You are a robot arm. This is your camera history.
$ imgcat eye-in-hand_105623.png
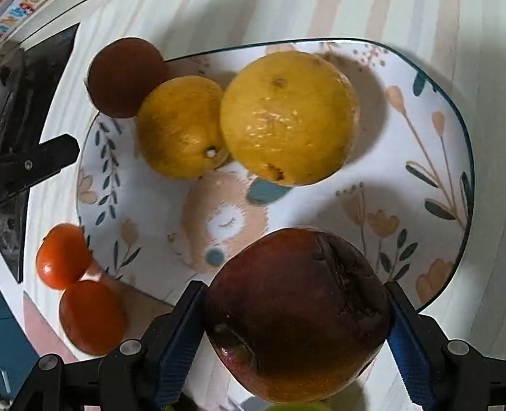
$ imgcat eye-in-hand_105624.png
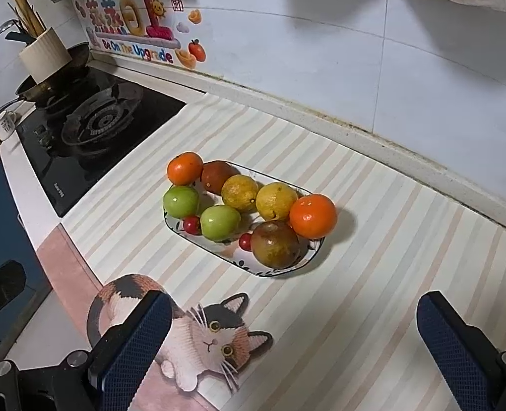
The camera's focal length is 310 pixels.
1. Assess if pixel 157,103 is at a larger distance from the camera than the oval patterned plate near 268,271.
Yes.
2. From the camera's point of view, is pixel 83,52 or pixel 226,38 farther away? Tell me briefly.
Pixel 83,52.
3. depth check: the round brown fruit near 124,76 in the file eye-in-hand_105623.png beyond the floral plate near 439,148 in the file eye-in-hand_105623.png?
Yes.
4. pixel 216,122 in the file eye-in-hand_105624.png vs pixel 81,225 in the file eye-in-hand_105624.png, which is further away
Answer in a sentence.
It would be pixel 216,122 in the file eye-in-hand_105624.png.
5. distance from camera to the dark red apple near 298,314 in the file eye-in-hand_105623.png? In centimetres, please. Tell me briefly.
About 8.5 cm from the camera.
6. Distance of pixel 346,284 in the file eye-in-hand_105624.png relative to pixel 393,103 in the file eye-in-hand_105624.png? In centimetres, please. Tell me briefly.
Around 28.7 cm, point to point.
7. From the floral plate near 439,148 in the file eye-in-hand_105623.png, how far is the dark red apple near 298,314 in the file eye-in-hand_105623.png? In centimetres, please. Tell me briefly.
9.8 cm or so.
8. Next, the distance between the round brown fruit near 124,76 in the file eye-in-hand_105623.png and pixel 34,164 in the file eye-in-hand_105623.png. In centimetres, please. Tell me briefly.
Close to 7.5 cm.
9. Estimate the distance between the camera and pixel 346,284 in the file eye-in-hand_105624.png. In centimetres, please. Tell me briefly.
40.4 cm or so.
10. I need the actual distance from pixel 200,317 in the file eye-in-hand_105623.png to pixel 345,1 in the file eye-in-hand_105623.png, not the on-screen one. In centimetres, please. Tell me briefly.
Just about 20.4 cm.
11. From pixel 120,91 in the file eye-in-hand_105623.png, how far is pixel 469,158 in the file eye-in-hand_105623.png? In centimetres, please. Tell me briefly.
approx 19.2 cm
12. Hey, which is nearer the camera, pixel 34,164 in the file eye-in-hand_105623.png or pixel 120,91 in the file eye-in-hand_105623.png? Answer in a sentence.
Pixel 34,164 in the file eye-in-hand_105623.png is nearer.
